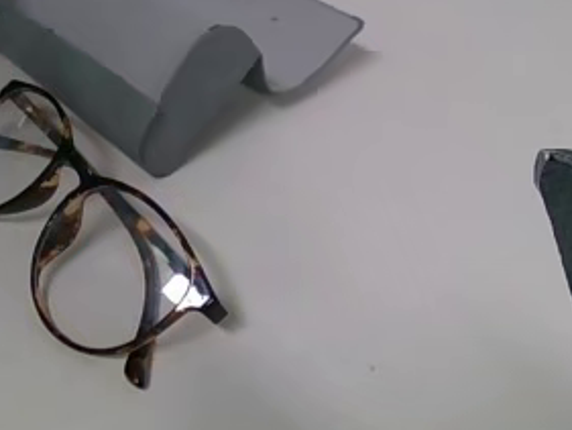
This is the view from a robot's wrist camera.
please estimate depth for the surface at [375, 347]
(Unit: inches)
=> 9.1in
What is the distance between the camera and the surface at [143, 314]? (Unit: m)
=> 0.232m
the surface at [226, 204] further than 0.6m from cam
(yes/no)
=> No
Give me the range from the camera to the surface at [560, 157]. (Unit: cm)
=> 10.1cm
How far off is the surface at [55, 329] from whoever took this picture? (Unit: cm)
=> 22.5cm
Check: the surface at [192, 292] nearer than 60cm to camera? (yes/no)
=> Yes
